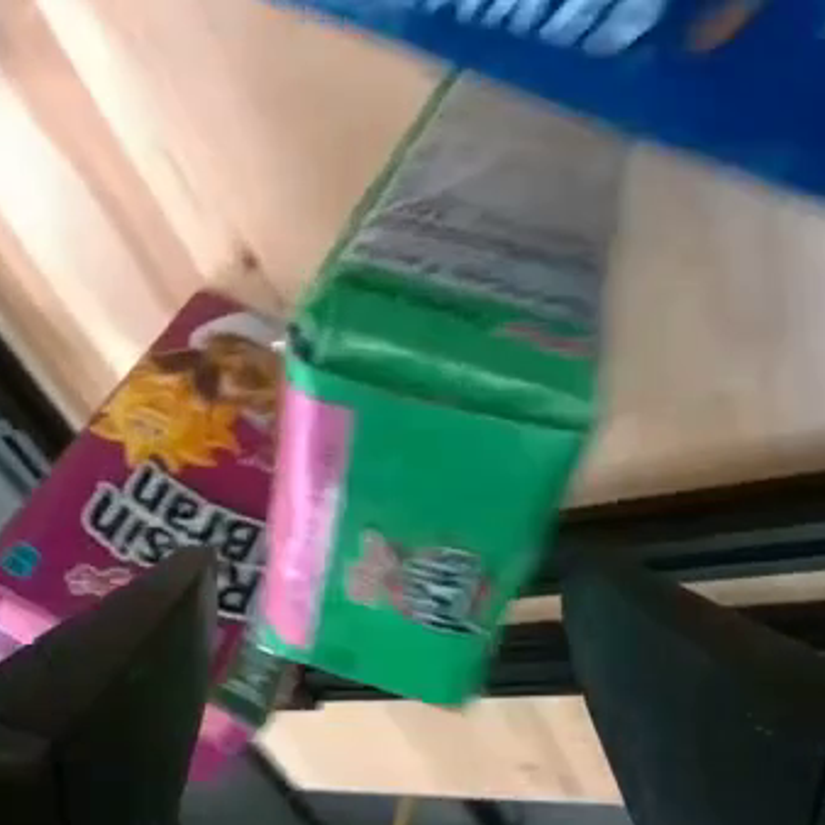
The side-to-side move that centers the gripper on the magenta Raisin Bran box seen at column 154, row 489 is 0.055 meters left.
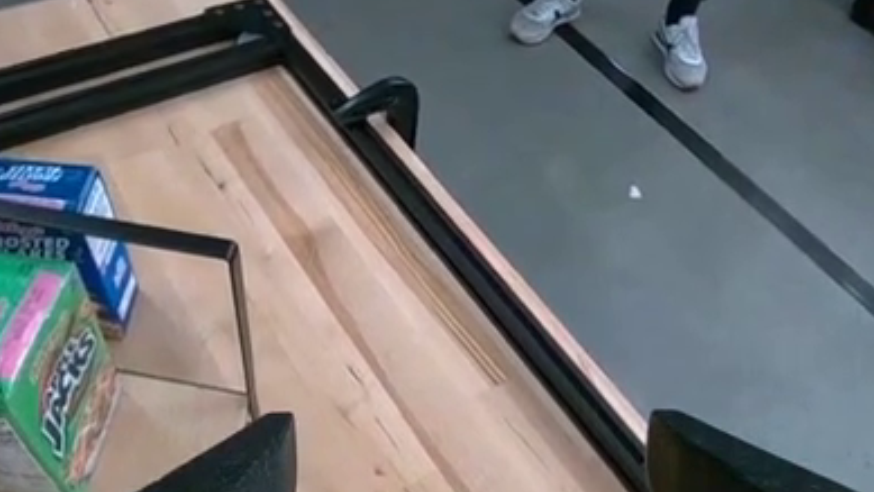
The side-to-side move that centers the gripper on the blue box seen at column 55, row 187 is 0.211 meters left.
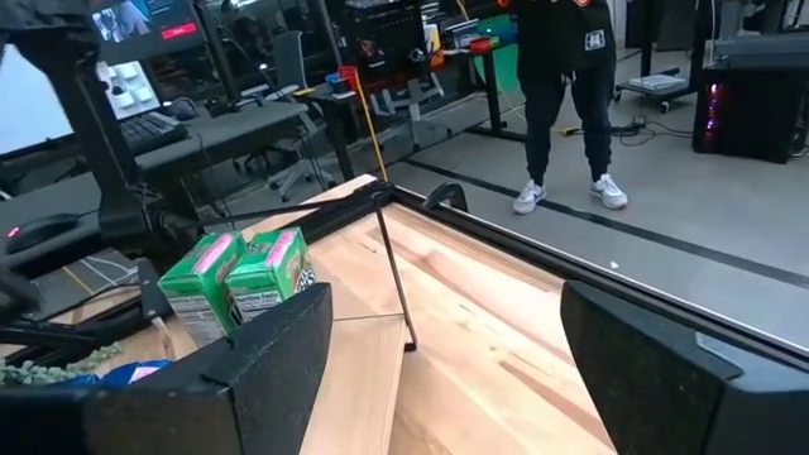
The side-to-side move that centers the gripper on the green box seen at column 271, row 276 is 0.117 meters left.
